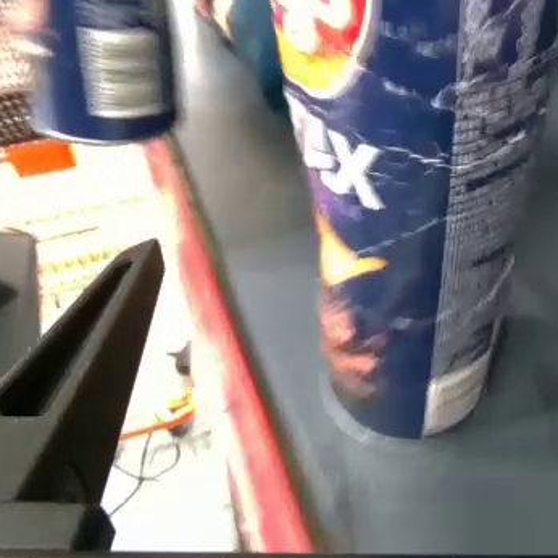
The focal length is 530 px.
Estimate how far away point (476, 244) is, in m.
0.148
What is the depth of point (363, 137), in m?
0.127
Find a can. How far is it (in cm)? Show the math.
Pixel: (99, 42)
Edge pixels: (33, 64), (171, 64)
Span in pixels = 171 - 33 = 138 px
Real span ≈ 5.4 cm
Distance from the camera = focal length × real span / span in pixels = 530 × 5.4 / 138 = 20.7 cm
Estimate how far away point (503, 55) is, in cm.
11.4
